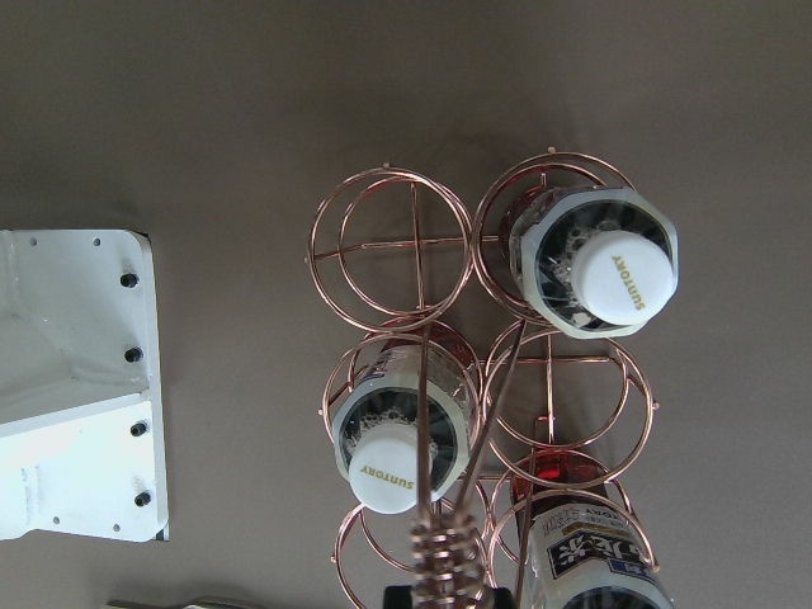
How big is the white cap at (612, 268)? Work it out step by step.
Real span ≈ 3.3 cm
Opposite edges: (585, 243), (659, 311)
Apparent span = sqrt((659 - 585)^2 + (311 - 243)^2) = 100 px
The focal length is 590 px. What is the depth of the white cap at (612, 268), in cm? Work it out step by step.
Distance from the camera = focal length * real span / apparent span = 590 * 3.3 / 100 = 19.5 cm
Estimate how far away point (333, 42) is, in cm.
42.2
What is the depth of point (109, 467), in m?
0.487
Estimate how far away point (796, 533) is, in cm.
39.8
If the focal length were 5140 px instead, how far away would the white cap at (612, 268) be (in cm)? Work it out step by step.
Distance from the camera = focal length * real span / apparent span = 5140 * 3.3 / 100 = 169.6 cm
